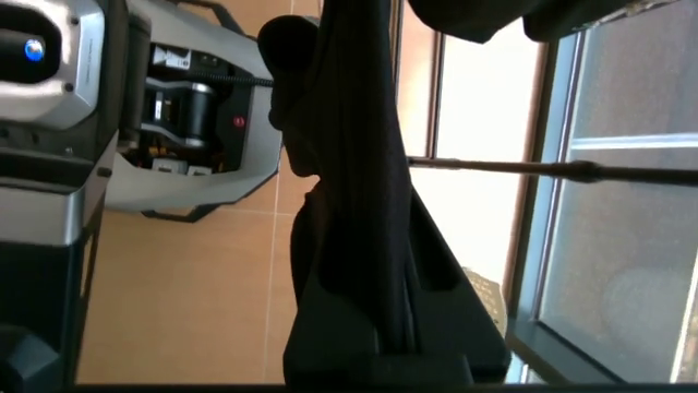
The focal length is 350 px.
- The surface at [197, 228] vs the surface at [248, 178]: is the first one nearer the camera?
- nope
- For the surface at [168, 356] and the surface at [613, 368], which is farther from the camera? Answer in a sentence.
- Of the surface at [168, 356] and the surface at [613, 368], the one sitting further away is the surface at [168, 356].
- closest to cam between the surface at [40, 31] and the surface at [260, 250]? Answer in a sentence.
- In the comparison between the surface at [40, 31] and the surface at [260, 250], the closer to the camera is the surface at [40, 31].
